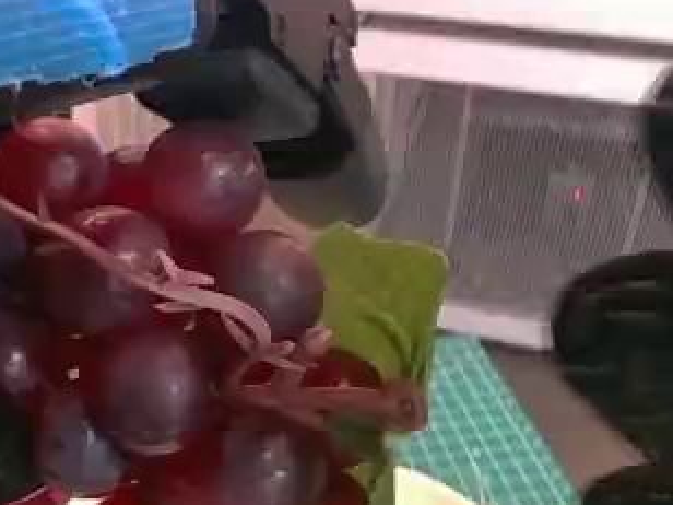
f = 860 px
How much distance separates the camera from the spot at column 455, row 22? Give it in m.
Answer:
1.199 m.
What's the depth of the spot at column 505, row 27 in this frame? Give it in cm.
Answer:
118.5 cm.
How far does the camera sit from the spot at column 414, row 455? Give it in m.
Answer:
0.436 m.
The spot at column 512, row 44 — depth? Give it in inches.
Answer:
46.3 in.
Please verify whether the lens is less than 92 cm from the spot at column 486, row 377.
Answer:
Yes.
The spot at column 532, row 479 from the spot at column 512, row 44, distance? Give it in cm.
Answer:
85.0 cm.
